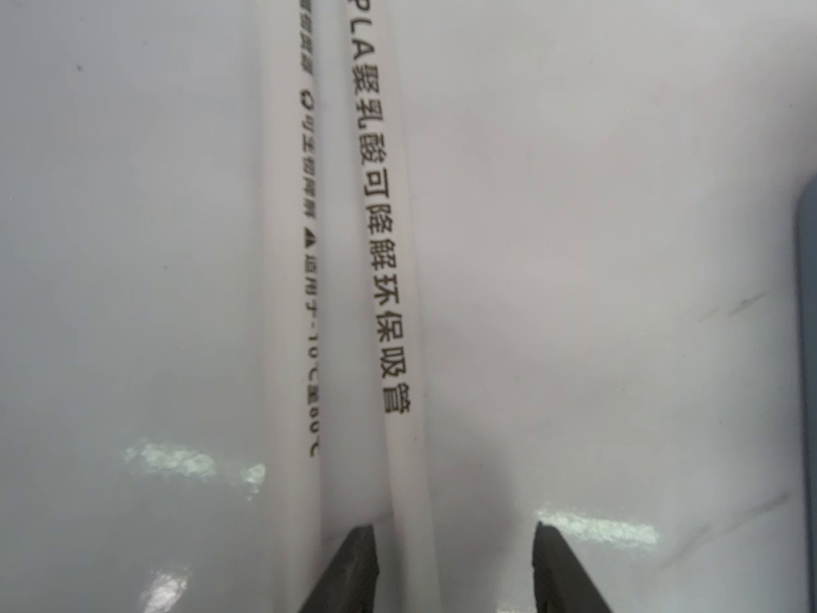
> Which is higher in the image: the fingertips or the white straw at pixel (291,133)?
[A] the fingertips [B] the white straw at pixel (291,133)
B
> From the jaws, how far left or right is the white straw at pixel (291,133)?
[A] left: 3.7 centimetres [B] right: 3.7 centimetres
A
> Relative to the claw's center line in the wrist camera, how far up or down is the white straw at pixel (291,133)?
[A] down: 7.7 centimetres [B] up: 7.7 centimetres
B
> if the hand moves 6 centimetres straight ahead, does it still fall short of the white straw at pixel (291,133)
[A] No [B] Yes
A
